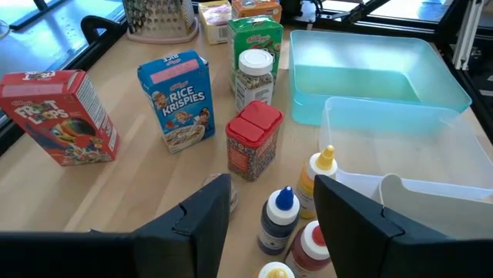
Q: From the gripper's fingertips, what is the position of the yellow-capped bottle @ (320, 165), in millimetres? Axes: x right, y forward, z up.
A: (58, 126, -4)
